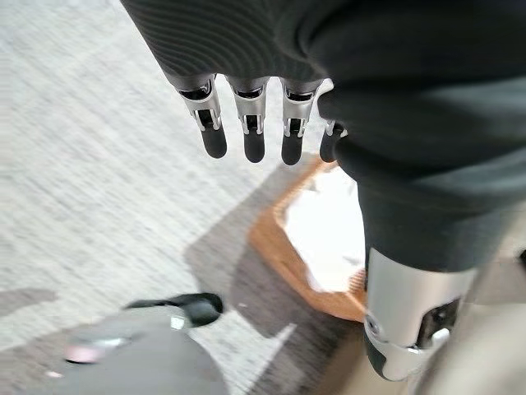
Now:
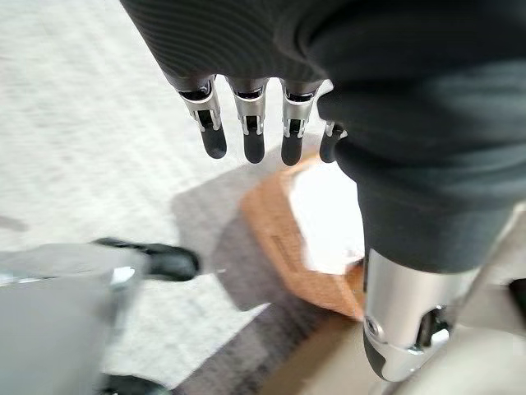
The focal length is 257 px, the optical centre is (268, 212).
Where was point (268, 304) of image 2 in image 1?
[294, 325]
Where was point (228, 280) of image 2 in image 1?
[250, 312]
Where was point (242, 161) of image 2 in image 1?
[239, 199]
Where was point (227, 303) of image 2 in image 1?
[254, 334]
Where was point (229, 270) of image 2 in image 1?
[250, 302]
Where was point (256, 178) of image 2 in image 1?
[259, 210]
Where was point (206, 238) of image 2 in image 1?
[222, 278]
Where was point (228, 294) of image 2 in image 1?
[254, 325]
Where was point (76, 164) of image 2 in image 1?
[96, 242]
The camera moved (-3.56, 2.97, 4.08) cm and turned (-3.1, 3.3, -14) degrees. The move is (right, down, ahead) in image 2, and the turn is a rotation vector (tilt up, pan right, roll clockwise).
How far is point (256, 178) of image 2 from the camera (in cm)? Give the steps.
Same point in image 1: (259, 210)
Lens distortion: small
Corrected for the turn = (259, 210) rotated by (3.1, -3.3, 14) degrees = (247, 192)
Parallax in y = 192 - 178 = 14 px
Pixels from centre = 192 - 212 = -20 px
Depth = (focal length * move down - pixels from centre * move ahead) / parallax = (257 * 2.97 - (-20) * 4.08) / 14 = (763.29 - (-81.6)) / 14 = 844.89 / 14 = 60.3 cm
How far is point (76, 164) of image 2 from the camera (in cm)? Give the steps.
Same point in image 1: (96, 242)
Lens distortion: small
Corrected for the turn = (96, 242) rotated by (3.1, -3.3, 14) degrees = (73, 183)
Parallax in y = 183 - 164 = 19 px
Pixels from centre = 183 - 212 = -29 px
Depth = (focal length * move down - pixels from centre * move ahead) / parallax = (257 * 2.97 - (-29) * 4.08) / 19 = (763.29 - (-118.32)) / 19 = 881.61 / 19 = 46.4 cm
